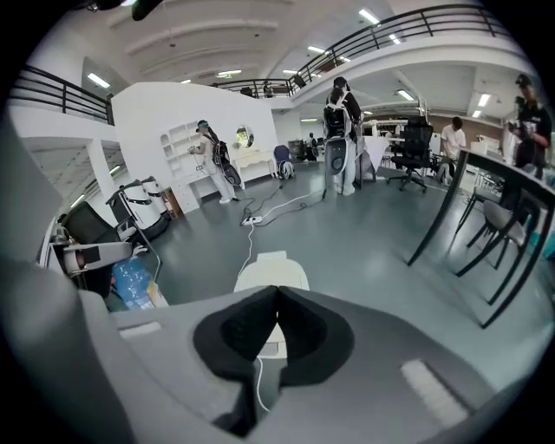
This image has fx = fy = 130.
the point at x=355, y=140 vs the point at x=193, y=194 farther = the point at x=193, y=194
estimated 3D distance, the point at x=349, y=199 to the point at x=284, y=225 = 0.96 m
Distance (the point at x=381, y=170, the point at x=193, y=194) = 4.29 m
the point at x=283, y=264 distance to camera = 0.42 m
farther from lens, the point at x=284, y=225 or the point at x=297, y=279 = the point at x=284, y=225
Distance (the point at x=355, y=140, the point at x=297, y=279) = 1.74 m
